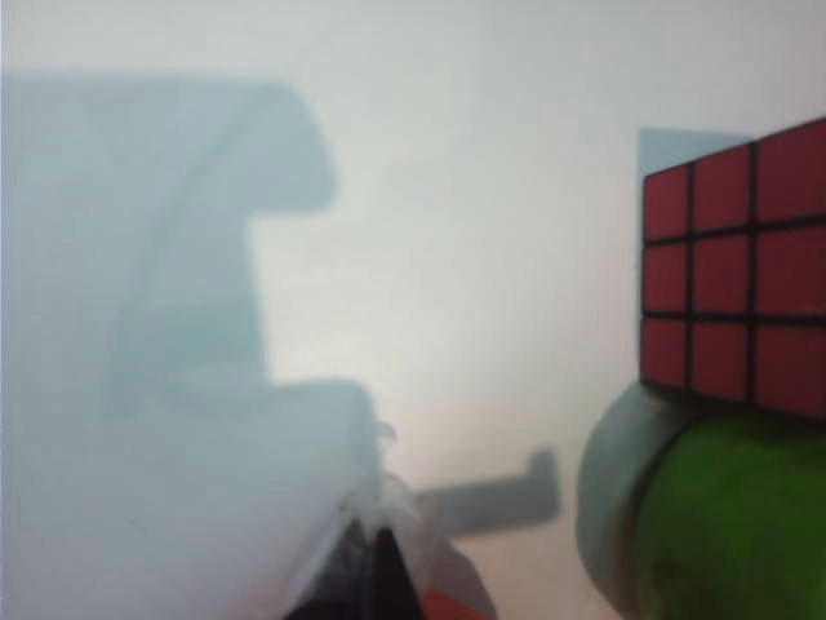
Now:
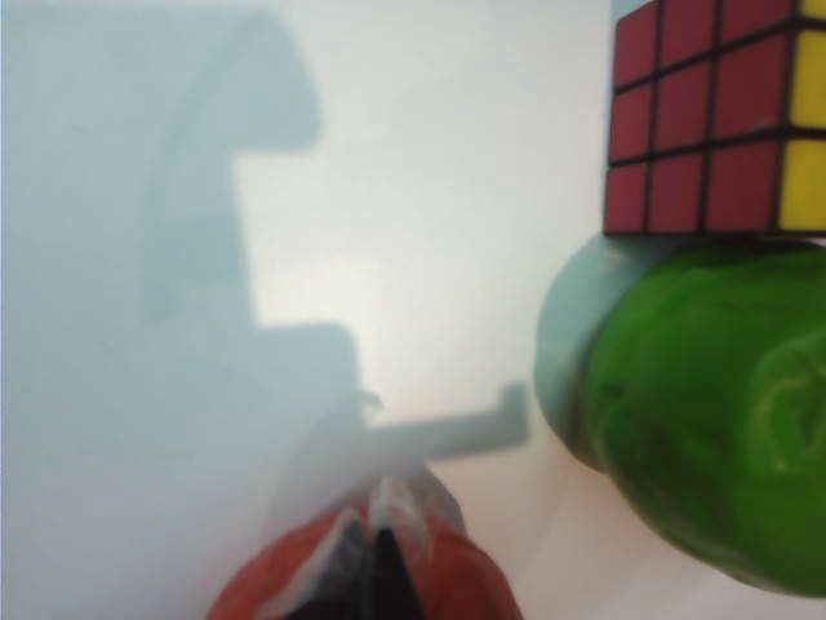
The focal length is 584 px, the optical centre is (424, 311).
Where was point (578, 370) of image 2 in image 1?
[623, 521]
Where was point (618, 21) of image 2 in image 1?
[646, 176]
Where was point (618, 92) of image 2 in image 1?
[649, 245]
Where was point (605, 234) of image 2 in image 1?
[643, 382]
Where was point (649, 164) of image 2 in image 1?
[689, 323]
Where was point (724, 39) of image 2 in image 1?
[761, 217]
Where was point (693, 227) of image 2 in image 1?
[741, 398]
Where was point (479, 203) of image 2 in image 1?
[516, 358]
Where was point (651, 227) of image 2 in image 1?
[694, 387]
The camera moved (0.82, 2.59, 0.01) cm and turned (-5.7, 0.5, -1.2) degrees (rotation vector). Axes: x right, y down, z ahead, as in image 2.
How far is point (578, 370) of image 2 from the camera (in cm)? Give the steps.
Same point in image 1: (623, 521)
Lens distortion: small
Without the rotation = (623, 521) rotated by (5.7, -0.5, 1.2) degrees = (608, 461)
Disparity in y = 461 - 370 = 91 px
Pixels from centre = 461 - 311 = 150 px
Depth = (focal length × move down - pixels from centre × move ahead) / disparity = (584 × 2.59 - 150 × 0.01) / 91 = (1512.56 - 1.5) / 91 = 1511.06 / 91 = 16.6 cm
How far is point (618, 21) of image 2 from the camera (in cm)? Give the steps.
Same point in image 1: (646, 176)
Lens distortion: small
Without the rotation = (646, 176) rotated by (5.7, -0.5, 1.2) degrees = (650, 119)
Disparity in y = 119 - 21 = 98 px
Pixels from centre = 119 - 311 = -192 px
Depth = (focal length × move down - pixels from centre × move ahead) / disparity = (584 × 2.59 - (-192) × 0.01) / 98 = (1512.56 - (-1.92)) / 98 = 1514.48 / 98 = 15.5 cm
